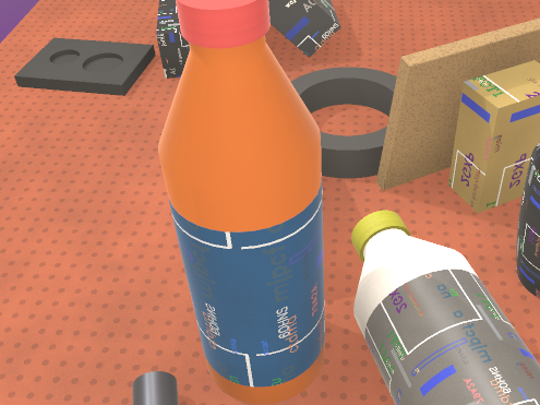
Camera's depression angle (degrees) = 41
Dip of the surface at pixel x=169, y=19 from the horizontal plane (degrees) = 0
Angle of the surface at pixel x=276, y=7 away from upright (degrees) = 0
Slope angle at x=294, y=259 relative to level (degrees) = 90
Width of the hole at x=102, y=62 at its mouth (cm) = 3
